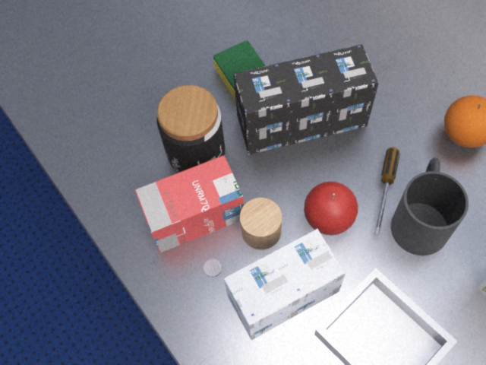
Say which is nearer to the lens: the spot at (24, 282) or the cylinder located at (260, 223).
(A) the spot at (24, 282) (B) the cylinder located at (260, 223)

(B) the cylinder located at (260, 223)

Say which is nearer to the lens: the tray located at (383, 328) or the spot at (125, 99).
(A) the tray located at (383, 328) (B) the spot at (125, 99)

(A) the tray located at (383, 328)

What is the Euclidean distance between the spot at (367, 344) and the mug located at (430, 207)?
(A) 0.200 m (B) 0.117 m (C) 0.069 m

(A) 0.200 m

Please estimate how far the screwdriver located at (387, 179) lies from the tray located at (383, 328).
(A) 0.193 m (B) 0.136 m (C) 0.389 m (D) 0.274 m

(A) 0.193 m

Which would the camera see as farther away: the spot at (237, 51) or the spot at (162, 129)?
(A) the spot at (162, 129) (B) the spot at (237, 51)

(B) the spot at (237, 51)

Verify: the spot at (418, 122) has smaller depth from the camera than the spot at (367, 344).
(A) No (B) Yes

(A) No

